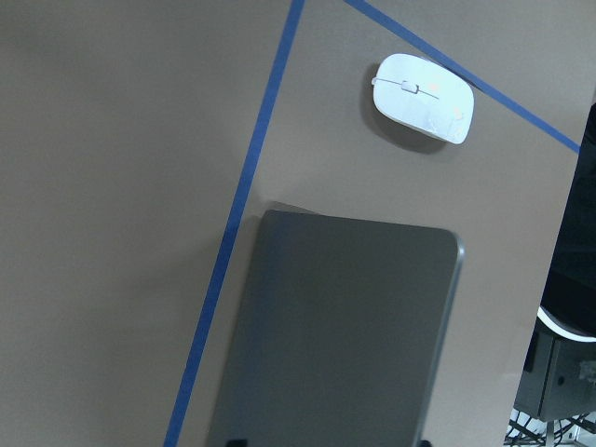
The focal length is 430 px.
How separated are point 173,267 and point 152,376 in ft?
0.258

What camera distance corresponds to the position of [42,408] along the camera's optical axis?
274 mm

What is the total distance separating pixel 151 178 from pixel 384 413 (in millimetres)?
210

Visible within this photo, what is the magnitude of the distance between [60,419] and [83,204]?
141mm

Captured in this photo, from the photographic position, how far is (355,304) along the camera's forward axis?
198 millimetres

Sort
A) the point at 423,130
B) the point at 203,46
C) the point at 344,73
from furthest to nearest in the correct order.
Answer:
the point at 423,130, the point at 344,73, the point at 203,46

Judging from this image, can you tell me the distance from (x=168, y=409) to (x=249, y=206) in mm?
159

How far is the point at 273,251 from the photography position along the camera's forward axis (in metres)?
0.298

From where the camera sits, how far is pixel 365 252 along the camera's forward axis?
0.199 meters

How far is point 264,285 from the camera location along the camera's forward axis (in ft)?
0.982

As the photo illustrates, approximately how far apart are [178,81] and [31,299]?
16.8cm

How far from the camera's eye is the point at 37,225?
0.263 m

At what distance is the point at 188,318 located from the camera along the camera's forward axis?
1.029 feet

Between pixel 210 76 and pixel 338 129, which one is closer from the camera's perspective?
pixel 210 76

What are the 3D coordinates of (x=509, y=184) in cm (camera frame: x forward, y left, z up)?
(47.1, -23.1, 4.4)

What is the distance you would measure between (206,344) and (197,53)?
0.683 feet

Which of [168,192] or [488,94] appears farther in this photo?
[488,94]

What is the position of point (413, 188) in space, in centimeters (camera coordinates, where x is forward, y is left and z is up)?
(40.5, -10.8, 3.4)

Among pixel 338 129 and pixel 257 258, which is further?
pixel 338 129

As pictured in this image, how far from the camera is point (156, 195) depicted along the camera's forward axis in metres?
0.295

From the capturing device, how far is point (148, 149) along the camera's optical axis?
0.950 ft

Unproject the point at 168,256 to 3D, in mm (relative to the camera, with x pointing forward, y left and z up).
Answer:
(302, 91, -22)

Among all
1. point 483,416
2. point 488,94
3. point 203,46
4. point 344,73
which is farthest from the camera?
point 483,416
